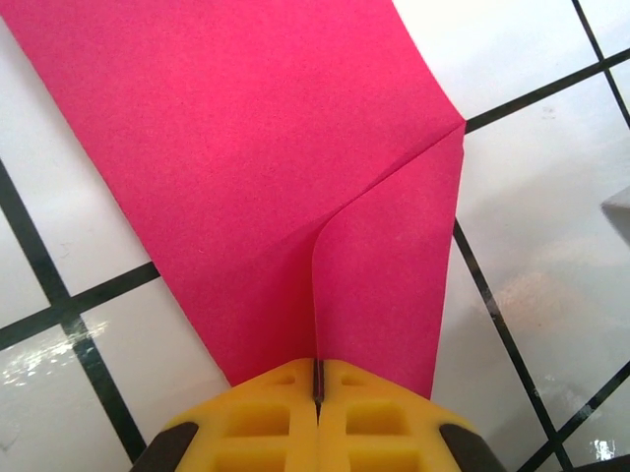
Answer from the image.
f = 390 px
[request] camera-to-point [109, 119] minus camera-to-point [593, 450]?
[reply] Roughly -1.5 in.
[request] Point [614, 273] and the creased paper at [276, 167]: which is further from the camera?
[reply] It would be point [614, 273].
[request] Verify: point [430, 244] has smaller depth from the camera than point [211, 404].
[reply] no
